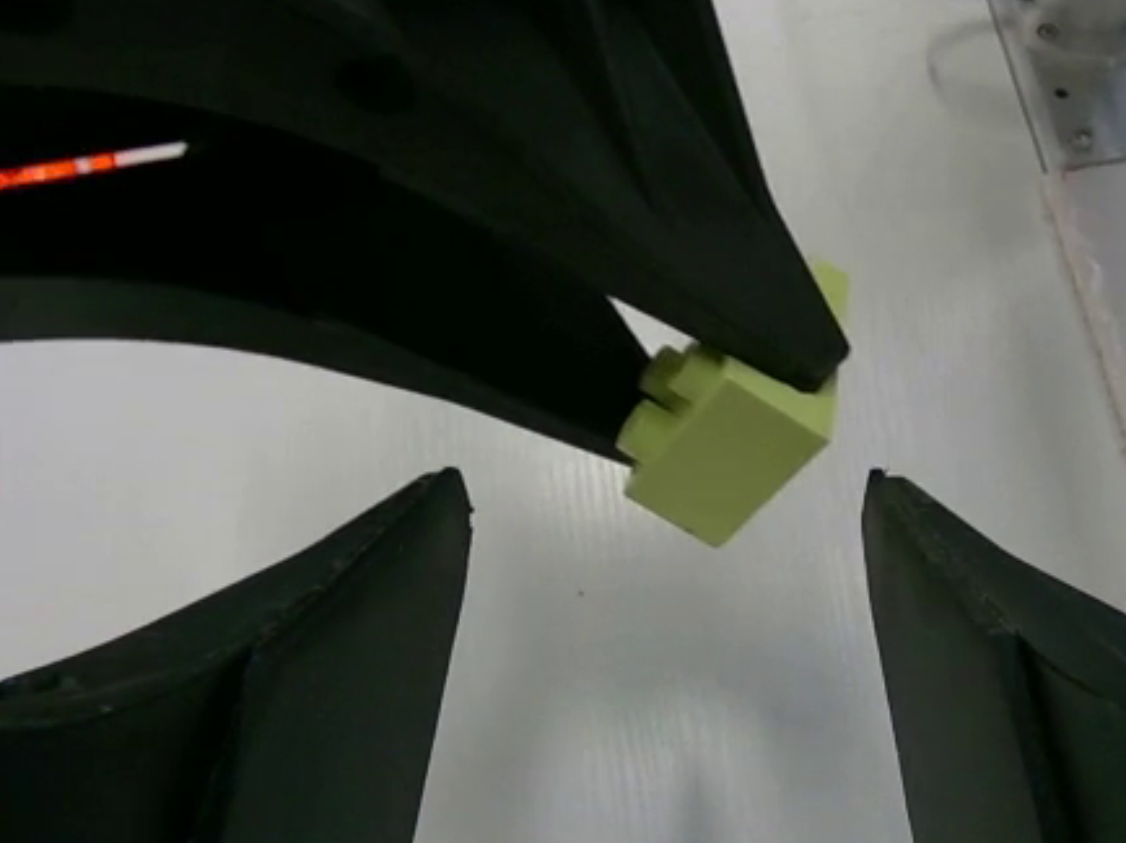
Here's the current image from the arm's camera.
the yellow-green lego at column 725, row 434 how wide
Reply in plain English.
The true width of the yellow-green lego at column 725, row 434 is 1.2 inches.
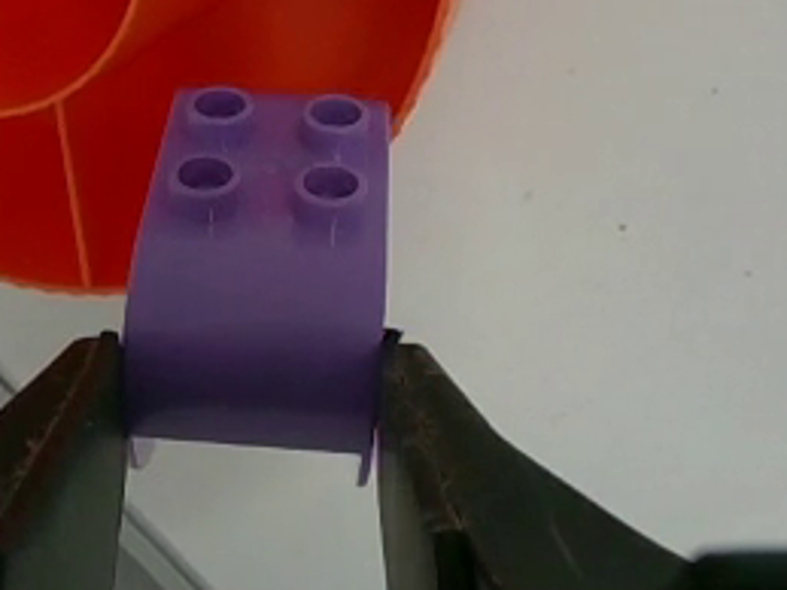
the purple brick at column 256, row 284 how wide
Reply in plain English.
The true width of the purple brick at column 256, row 284 is 1.2 inches.
